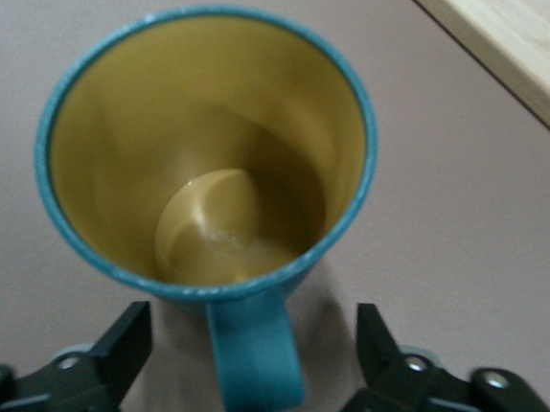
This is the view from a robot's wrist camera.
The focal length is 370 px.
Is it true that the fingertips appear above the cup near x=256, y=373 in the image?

Yes.

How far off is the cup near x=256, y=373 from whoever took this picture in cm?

Somewhere near 9.8 centimeters.

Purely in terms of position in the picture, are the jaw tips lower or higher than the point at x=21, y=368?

The jaw tips are higher in the picture.

